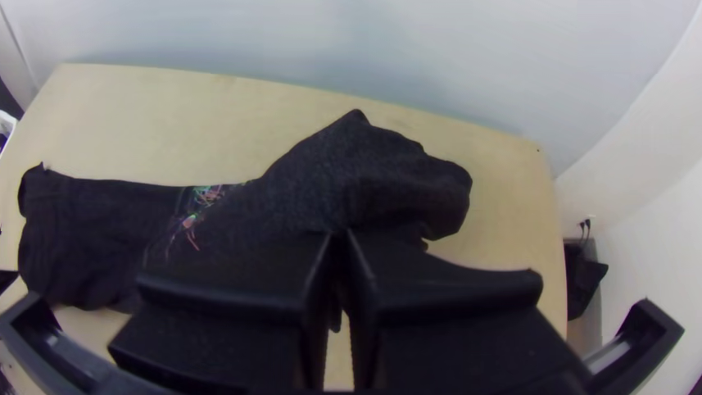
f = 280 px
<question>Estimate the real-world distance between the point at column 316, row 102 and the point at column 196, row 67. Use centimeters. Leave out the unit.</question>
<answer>28.5</answer>
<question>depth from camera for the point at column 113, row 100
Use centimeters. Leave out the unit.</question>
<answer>36.5</answer>
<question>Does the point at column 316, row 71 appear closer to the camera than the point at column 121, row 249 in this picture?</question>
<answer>no</answer>
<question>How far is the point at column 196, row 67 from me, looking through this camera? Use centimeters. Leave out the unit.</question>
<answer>46.3</answer>
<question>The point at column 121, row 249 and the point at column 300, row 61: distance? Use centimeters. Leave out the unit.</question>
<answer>41.7</answer>
